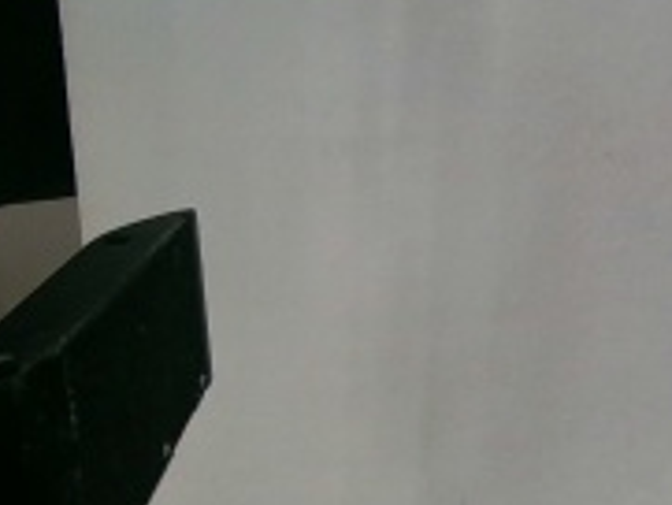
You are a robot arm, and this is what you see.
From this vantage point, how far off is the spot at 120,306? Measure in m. 0.082
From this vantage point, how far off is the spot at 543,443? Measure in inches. 9.2
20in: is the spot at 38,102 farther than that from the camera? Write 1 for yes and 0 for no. 0
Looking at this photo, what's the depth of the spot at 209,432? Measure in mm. 240
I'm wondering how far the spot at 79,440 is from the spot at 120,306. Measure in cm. 1.4
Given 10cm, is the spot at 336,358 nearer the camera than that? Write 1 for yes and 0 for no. 0
